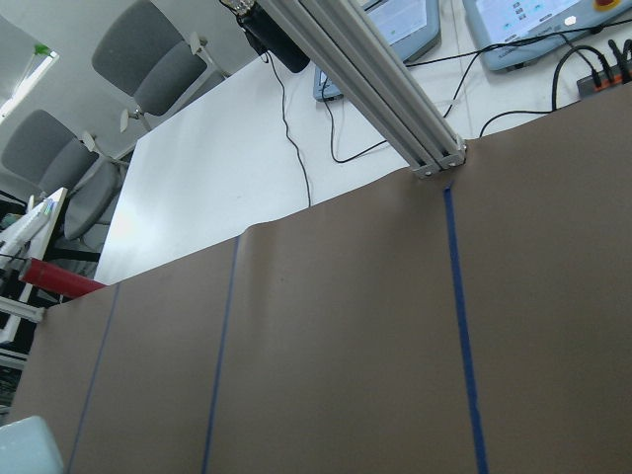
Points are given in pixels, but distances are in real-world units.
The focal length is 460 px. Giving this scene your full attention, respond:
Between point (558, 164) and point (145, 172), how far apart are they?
4.269 ft

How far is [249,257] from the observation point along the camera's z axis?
2.536 feet

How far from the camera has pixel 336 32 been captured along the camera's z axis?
415 mm

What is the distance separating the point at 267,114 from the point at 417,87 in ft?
2.361

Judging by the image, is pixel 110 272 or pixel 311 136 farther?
pixel 110 272

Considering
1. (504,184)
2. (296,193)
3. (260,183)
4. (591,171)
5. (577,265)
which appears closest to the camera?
(577,265)

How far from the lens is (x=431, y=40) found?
83.6 centimetres

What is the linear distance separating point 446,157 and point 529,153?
0.092 meters

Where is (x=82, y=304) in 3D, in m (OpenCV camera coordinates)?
(-0.579, 0.171, 1.125)

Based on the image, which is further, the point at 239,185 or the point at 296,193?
the point at 239,185

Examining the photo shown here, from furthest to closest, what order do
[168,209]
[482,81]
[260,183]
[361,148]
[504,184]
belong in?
[168,209] > [260,183] > [361,148] > [482,81] > [504,184]

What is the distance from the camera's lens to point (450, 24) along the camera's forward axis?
2.796 ft

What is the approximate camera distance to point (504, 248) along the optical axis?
0.494 meters

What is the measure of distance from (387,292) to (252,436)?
26.6cm

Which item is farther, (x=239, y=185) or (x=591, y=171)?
(x=239, y=185)

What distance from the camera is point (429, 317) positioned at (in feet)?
1.693

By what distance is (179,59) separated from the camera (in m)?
2.193

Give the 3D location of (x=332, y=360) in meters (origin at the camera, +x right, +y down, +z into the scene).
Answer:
(0.019, 0.158, 0.576)

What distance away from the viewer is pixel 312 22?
0.407 metres

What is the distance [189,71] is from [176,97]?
0.162 meters

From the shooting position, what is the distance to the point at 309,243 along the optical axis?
69.2cm

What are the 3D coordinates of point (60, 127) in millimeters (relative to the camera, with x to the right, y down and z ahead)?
(-1522, -639, 2706)

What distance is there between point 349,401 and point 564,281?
26.9cm
